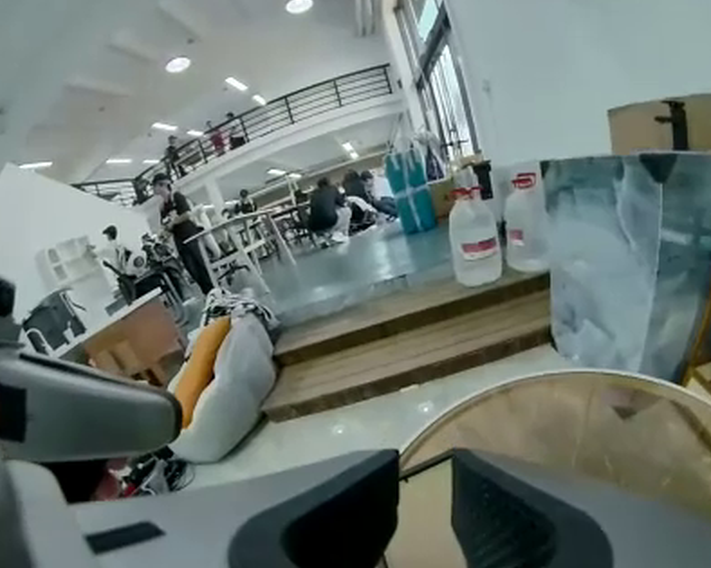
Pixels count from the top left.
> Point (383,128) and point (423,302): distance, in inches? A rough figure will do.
271 in
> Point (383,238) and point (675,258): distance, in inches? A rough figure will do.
115 in
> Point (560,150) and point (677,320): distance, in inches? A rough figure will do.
53 in
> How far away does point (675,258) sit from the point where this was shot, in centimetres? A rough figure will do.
37 cm
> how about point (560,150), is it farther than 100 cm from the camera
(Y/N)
Y
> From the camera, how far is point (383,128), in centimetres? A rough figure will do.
695 cm
